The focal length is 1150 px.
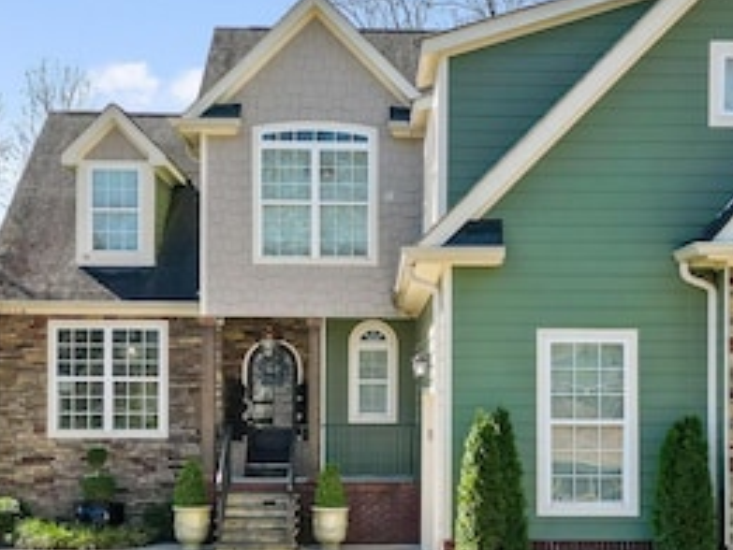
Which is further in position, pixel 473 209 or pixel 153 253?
pixel 153 253

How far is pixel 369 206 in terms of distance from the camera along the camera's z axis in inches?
647

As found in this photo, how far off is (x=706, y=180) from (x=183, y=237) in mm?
10046

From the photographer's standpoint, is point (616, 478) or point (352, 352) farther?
point (352, 352)

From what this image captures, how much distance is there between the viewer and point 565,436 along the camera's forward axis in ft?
35.6

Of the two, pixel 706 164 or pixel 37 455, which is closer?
pixel 706 164

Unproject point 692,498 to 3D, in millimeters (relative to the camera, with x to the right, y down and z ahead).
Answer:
(2905, 1994, 9893)

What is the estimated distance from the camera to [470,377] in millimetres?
10982

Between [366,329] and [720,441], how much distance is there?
806 centimetres

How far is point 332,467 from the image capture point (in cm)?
1647

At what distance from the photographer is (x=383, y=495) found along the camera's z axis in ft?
54.8

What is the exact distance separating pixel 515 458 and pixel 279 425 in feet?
28.3

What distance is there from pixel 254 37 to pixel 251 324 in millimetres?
4702

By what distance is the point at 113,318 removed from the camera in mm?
18176

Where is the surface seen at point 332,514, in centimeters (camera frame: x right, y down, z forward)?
(-46, 339, 1623)

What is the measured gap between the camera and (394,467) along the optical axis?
56.9 feet

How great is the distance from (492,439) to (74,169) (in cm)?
1112

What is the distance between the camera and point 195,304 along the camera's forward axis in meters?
17.7

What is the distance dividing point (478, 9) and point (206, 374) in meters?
15.0

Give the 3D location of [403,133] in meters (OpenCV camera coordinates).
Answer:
(0.54, -1.98, 16.36)

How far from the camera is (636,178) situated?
36.5 feet
